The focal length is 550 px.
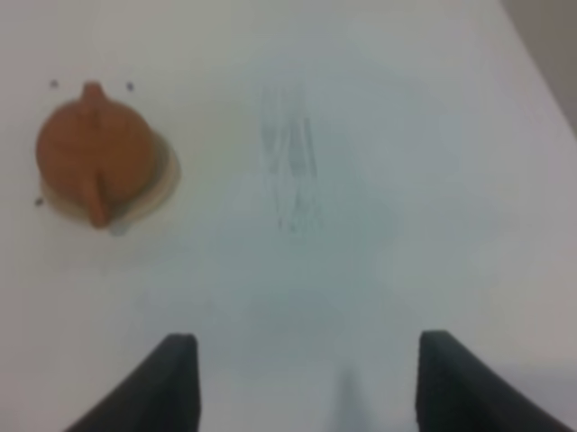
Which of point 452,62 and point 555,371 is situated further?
point 452,62

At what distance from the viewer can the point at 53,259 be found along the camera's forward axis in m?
0.415

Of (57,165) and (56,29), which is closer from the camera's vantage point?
(57,165)

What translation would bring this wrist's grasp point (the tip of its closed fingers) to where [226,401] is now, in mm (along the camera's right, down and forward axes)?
(-44, 91, 240)

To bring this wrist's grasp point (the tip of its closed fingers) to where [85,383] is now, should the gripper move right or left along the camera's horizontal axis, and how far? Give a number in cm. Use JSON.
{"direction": "left", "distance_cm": 13.7}

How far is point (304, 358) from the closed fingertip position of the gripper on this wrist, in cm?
26.7

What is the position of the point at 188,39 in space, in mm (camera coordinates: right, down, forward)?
(-105, -185, 572)

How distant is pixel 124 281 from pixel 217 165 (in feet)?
0.424

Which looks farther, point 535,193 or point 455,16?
point 455,16

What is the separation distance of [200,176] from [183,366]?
37.4cm

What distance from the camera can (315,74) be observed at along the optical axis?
0.548 meters

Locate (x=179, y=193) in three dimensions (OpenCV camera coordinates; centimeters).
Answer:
(-9.2, -1.9, 45.5)

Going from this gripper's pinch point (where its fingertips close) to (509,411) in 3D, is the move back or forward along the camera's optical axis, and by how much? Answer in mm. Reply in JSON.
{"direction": "back", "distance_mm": 36}

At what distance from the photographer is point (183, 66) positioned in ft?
1.796

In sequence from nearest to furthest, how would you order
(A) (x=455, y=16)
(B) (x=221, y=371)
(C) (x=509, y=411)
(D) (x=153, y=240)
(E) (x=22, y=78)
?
1. (C) (x=509, y=411)
2. (B) (x=221, y=371)
3. (D) (x=153, y=240)
4. (E) (x=22, y=78)
5. (A) (x=455, y=16)

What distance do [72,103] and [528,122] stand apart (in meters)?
0.401

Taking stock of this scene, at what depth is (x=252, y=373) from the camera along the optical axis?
1.219ft

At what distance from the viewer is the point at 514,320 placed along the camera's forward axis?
0.400 m

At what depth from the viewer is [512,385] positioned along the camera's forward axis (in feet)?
1.220

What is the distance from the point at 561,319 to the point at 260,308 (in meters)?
0.219

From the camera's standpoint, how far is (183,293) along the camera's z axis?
0.403 meters

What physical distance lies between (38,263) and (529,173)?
40.8 cm

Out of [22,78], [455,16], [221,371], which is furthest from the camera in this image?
[455,16]

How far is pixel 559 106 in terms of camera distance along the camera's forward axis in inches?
20.99

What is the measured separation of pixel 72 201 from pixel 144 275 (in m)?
0.081

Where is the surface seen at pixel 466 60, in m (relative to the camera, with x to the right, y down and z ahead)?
(0.180, -0.161, 0.567)

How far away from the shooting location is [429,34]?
23.23 inches
